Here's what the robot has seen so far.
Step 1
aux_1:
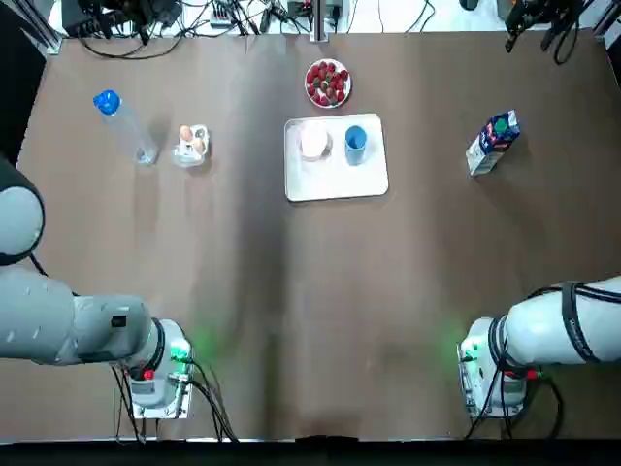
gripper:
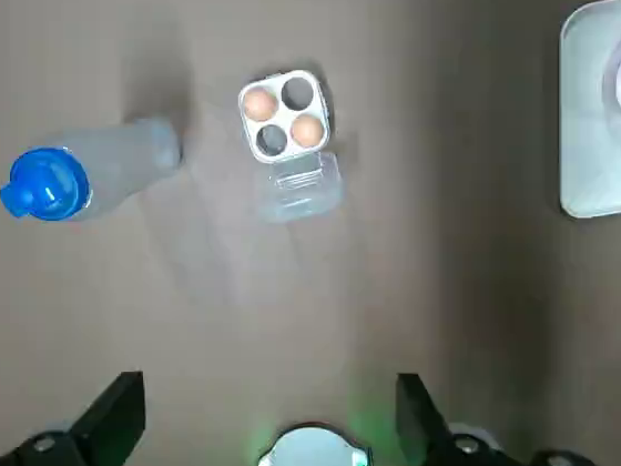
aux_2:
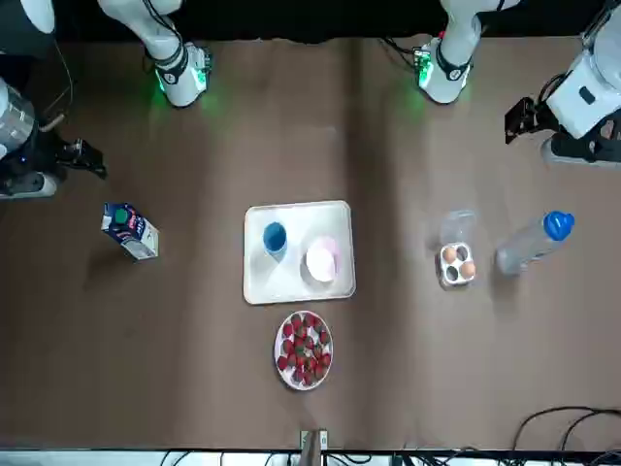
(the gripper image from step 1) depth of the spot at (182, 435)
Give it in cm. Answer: 74.1
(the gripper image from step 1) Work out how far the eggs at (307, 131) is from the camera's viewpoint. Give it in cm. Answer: 53.5
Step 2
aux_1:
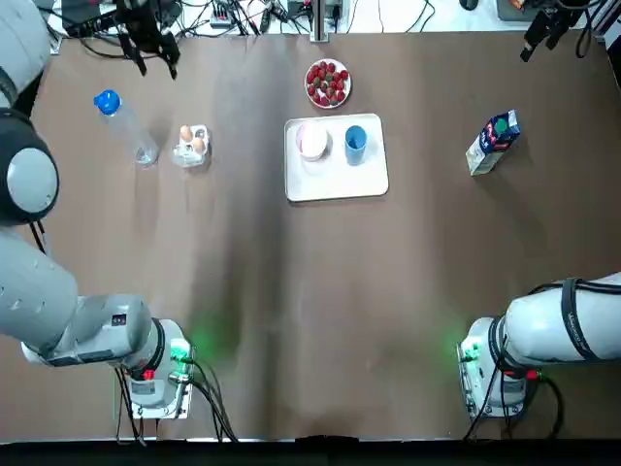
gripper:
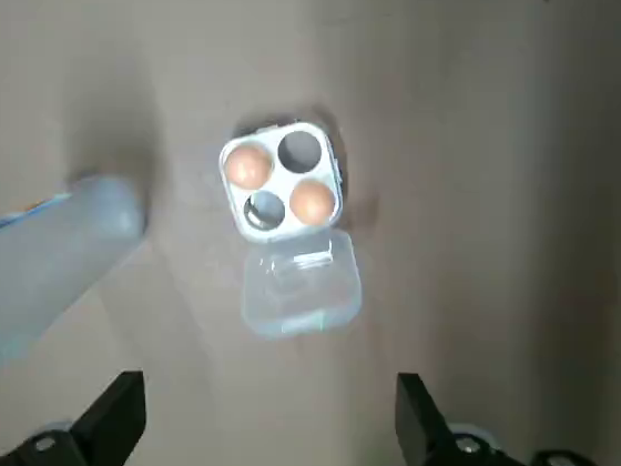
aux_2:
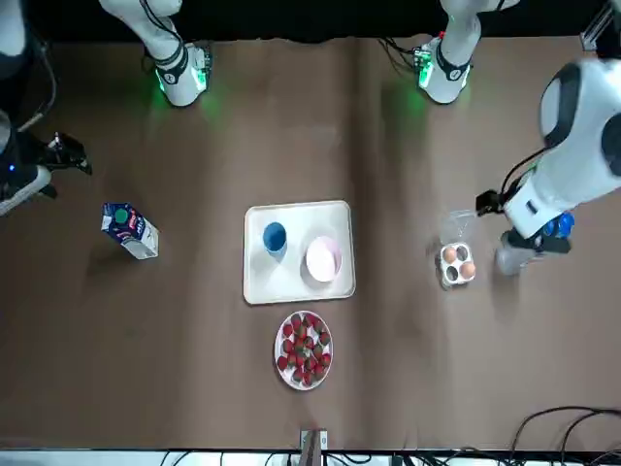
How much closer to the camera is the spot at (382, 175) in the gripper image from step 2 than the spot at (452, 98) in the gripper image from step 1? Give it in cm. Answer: 13.1
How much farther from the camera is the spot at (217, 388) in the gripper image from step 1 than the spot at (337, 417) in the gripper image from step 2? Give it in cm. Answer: 18.2
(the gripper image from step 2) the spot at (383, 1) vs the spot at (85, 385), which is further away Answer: spot at (85, 385)
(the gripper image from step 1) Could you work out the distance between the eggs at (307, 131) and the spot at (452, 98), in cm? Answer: 19.7
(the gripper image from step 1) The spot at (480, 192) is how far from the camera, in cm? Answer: 60.2
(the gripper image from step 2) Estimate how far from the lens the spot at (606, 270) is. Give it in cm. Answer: 46.6
